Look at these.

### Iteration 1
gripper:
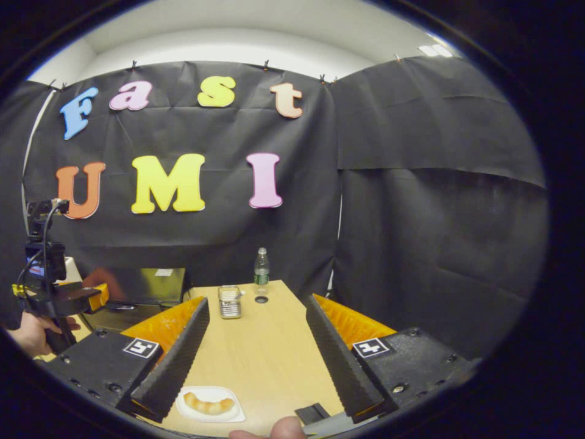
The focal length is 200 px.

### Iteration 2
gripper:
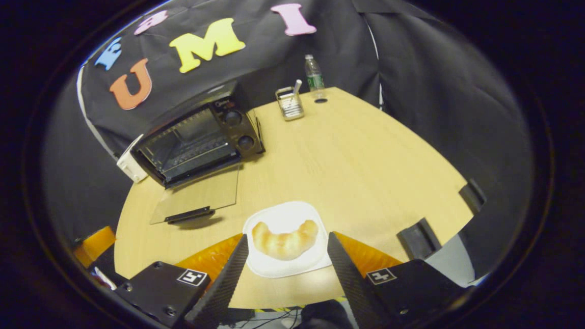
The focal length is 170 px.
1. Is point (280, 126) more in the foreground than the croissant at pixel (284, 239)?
no
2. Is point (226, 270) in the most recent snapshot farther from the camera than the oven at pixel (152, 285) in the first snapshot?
no
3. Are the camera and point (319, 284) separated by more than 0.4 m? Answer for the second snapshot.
no
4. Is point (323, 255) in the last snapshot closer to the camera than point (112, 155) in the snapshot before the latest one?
yes
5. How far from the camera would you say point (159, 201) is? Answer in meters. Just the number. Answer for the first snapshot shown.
0.718
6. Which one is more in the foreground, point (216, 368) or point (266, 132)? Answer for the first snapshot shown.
point (216, 368)
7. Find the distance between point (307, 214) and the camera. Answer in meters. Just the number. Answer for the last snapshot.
0.259
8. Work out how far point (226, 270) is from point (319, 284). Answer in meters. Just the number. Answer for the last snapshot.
0.163
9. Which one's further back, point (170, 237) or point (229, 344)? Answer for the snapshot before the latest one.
point (170, 237)
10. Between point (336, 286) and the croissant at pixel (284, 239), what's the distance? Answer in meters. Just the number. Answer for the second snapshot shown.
0.115
